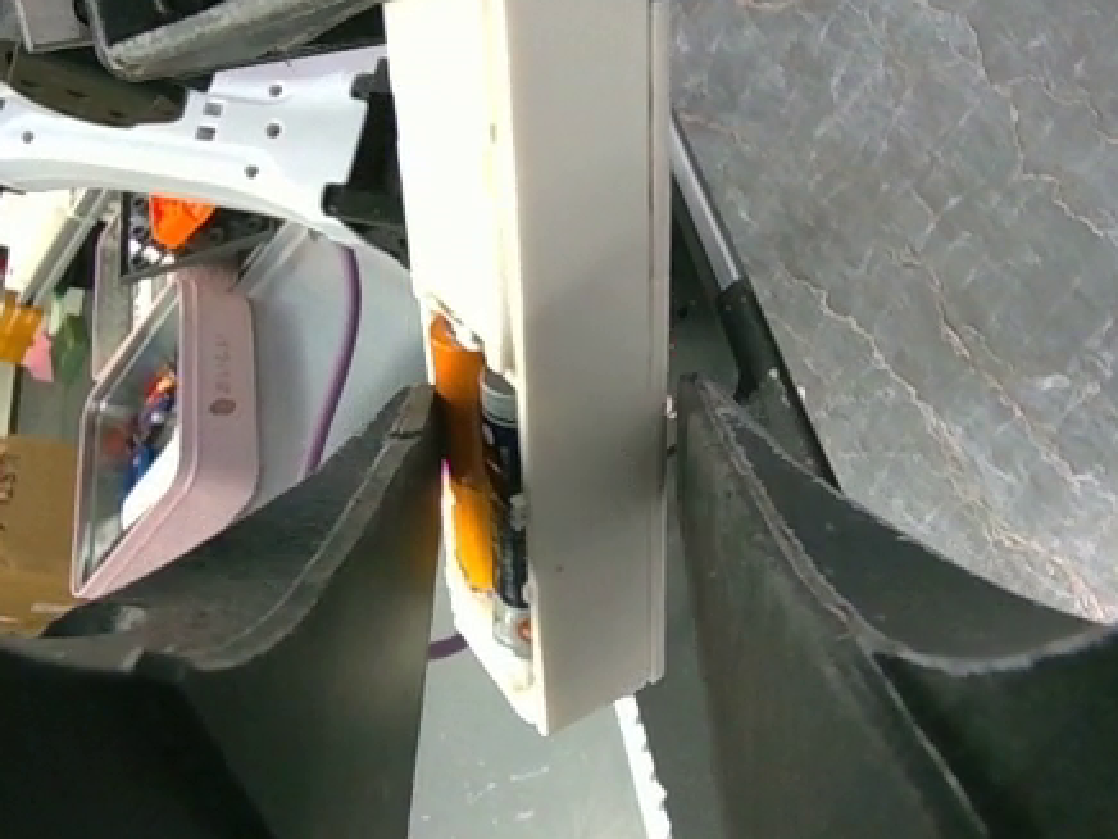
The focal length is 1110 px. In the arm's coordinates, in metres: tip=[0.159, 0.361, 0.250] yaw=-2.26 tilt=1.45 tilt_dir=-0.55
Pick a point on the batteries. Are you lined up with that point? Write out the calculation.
Batteries: at (478, 470)
Where the gripper would land if lowered vertically: (558, 400)
Gap right in the picture ~ -0.005 m
Gap up in the picture ~ -0.011 m
Picture right, in the arm's axes = (cos(yaw), sin(yaw)) = (cos(-2.26), sin(-2.26)) = (-0.636, -0.772)
Picture up, in the arm's axes = (-sin(yaw), cos(yaw)) = (0.772, -0.636)
Move = gap right * picture right + gap up * picture up = -0.005 * (-0.636, -0.772) + (-0.011) * (0.772, -0.636) = (-0.005, 0.011) m
New position = tip + move = (0.159, 0.361) + (-0.005, 0.011) = (0.154, 0.372) m
Length of the move = sqrt((-0.005)**2 + 0.011**2) = 0.012 m
Lined up (within 0.02 m)? 0.012 < 0.02, so yes
